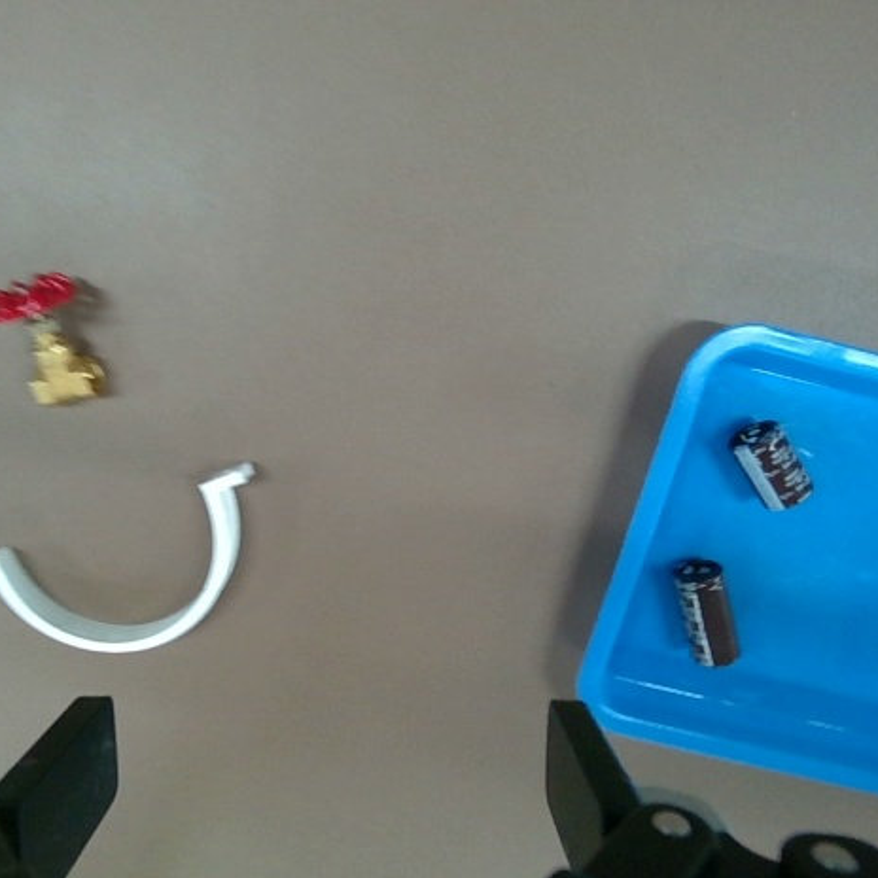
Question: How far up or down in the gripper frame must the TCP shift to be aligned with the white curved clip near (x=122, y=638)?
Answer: Down: 80 mm

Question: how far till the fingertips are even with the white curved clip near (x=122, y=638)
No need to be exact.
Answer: About 308 mm

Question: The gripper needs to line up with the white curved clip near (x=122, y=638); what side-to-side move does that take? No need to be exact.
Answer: Left: 157 mm

